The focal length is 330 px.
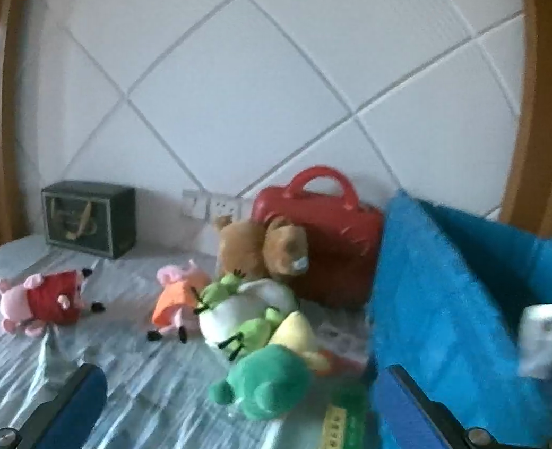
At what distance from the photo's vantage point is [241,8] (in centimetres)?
67.7

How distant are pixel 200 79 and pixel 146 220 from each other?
410 mm

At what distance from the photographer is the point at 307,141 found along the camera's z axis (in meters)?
0.767

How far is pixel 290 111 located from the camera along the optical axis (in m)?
0.750

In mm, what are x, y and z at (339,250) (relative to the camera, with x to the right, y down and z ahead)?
(129, 51, 659)

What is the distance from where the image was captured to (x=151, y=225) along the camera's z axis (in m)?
0.872

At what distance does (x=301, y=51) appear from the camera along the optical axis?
0.702 m

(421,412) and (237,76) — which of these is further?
(237,76)

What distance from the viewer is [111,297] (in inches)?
24.42

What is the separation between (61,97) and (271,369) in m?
0.929

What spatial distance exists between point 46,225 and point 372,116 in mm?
911

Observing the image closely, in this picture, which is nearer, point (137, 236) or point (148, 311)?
point (148, 311)

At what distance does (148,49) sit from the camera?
72.4 centimetres

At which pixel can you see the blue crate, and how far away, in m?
[461, 290], 0.239 m

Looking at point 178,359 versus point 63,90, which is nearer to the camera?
point 178,359

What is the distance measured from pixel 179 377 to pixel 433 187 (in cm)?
71.0

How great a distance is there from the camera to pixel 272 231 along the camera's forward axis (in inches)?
23.51

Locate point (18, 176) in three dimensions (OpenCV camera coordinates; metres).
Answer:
(-0.844, -0.193, 0.847)
